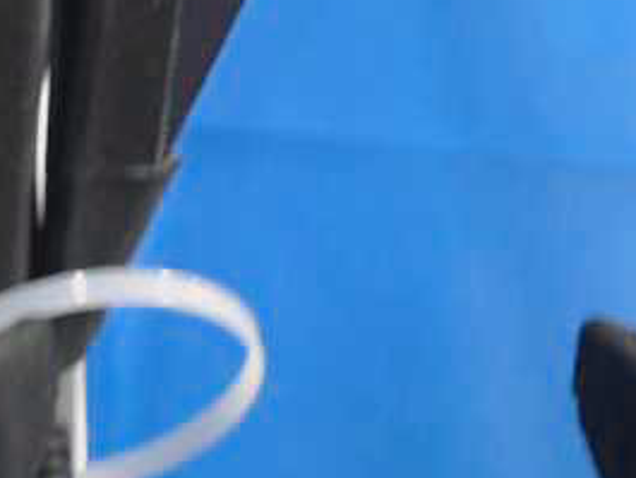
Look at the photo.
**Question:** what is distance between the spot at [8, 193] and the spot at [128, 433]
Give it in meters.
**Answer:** Best guess: 0.085 m.

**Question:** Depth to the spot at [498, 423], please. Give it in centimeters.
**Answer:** It's about 27.7 cm away.

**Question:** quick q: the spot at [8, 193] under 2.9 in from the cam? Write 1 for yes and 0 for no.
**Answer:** 0

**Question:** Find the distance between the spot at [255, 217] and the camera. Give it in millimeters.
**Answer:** I'd estimate 296 mm.

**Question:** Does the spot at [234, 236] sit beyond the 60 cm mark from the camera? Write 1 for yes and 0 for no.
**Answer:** 0

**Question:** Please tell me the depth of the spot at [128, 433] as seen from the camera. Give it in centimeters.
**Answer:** Maybe 25.8 cm.

